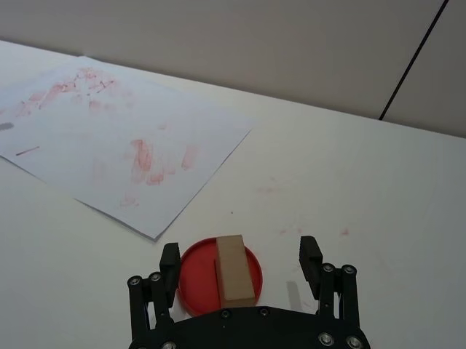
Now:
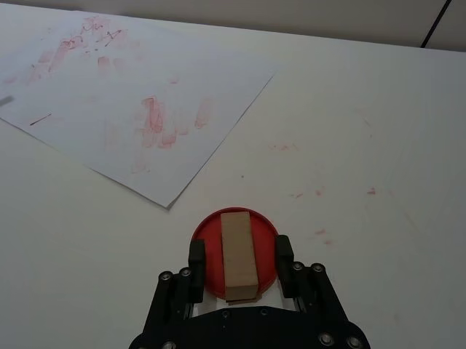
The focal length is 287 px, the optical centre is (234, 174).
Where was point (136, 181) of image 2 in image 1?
[124, 214]
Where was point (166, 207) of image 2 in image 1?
[154, 239]
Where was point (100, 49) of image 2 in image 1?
[92, 95]
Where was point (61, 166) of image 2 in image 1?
[46, 196]
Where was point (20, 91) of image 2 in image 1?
[8, 125]
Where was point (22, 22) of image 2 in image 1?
[16, 65]
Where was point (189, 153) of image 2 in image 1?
[177, 190]
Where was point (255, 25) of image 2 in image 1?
[234, 88]
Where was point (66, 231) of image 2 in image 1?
[46, 262]
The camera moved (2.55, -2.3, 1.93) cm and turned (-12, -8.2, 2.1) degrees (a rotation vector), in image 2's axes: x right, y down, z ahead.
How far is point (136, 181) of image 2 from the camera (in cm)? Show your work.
In image 1: (124, 214)
Lens distortion: small
Corrected for the turn = (124, 214) rotated by (12, 8.2, -2.1) degrees = (170, 156)
Disparity in x = 170 - 136 = 34 px
Pixels from centre = 170 - 234 = -64 px
Depth = (focal length * move right - pixels from centre * move ahead) / disparity = (287 * 2.55 - (-64) * 1.93) / 34 = (731.85 - (-123.52)) / 34 = 855.37 / 34 = 25.2 cm
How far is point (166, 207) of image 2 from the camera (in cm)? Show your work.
In image 1: (154, 239)
Lens distortion: small
Corrected for the turn = (154, 239) rotated by (12, 8.2, -2.1) degrees = (200, 179)
Disparity in x = 200 - 166 = 34 px
Pixels from centre = 200 - 234 = -34 px
Depth = (focal length * move right - pixels from centre * move ahead) / disparity = (287 * 2.55 - (-34) * 1.93) / 34 = (731.85 - (-65.62)) / 34 = 797.47 / 34 = 23.5 cm
